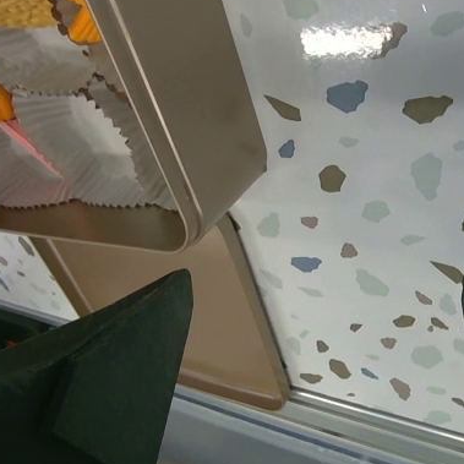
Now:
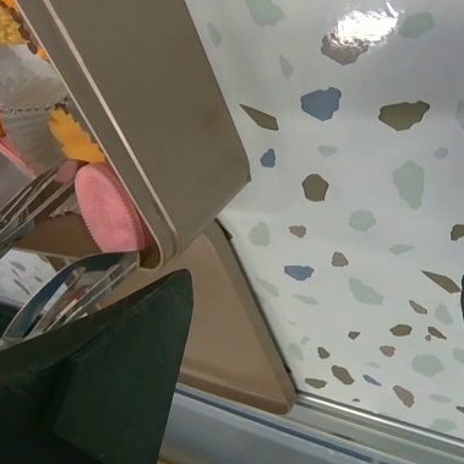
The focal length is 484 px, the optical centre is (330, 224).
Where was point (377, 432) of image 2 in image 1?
[370, 427]
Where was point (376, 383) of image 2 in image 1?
[373, 377]
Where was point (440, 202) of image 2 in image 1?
[454, 194]
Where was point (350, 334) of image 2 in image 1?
[352, 327]
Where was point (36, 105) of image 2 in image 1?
[58, 90]
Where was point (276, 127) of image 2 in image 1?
[298, 118]
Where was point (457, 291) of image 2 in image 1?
[463, 282]
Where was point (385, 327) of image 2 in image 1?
[388, 319]
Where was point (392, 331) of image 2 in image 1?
[395, 322]
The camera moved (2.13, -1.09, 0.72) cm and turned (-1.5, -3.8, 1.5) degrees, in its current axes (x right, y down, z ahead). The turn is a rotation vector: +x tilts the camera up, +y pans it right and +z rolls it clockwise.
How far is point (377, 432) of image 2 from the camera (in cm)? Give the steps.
In image 1: (370, 427)
Lens distortion: small
Corrected for the turn = (370, 427) rotated by (1.5, 3.8, -1.5) degrees = (407, 412)
Parallax in x = 407 - 377 = 30 px
Pixels from centre = 407 - 330 = 77 px
Depth = (focal length × move right - pixels from centre × move ahead) / parallax = (484 × 2.13 - 77 × 0.72) / 30 = (1030.92 - 55.44) / 30 = 975.48 / 30 = 32.5 cm
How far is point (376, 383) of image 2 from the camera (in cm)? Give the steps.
In image 1: (373, 377)
Lens distortion: small
Corrected for the turn = (373, 377) rotated by (1.5, 3.8, -1.5) degrees = (409, 363)
Parallax in x = 409 - 376 = 33 px
Pixels from centre = 409 - 330 = 79 px
Depth = (focal length × move right - pixels from centre × move ahead) / parallax = (484 × 2.13 - 79 × 0.72) / 33 = (1030.92 - 56.88) / 33 = 974.04 / 33 = 29.5 cm
